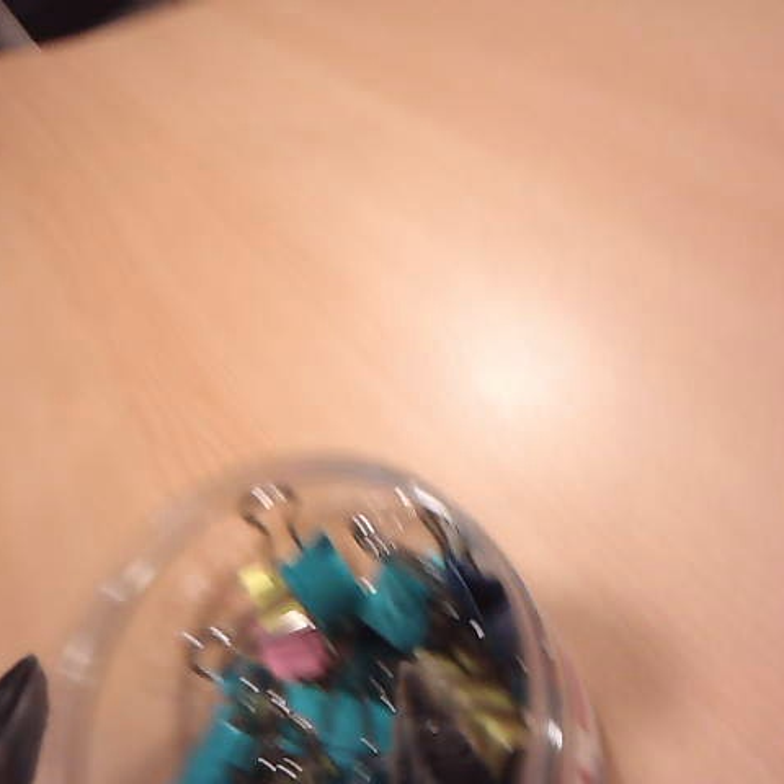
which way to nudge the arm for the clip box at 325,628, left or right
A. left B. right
B
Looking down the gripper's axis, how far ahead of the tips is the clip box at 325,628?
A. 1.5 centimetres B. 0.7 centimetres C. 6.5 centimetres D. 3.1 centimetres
C
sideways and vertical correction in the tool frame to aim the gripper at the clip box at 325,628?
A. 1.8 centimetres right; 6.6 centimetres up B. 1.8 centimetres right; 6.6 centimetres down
B
